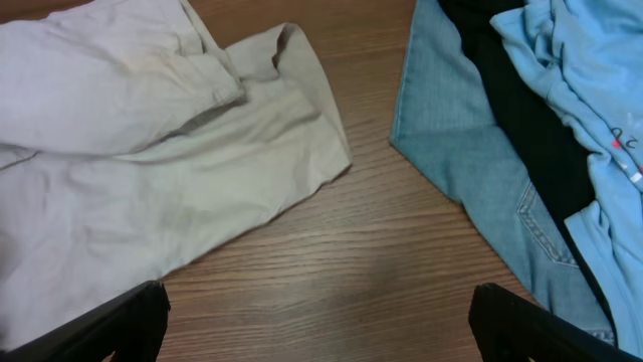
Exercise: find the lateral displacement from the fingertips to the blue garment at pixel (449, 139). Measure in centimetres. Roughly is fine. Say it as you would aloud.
right by fifteen centimetres
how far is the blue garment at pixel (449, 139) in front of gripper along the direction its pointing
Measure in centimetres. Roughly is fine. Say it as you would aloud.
twenty-eight centimetres
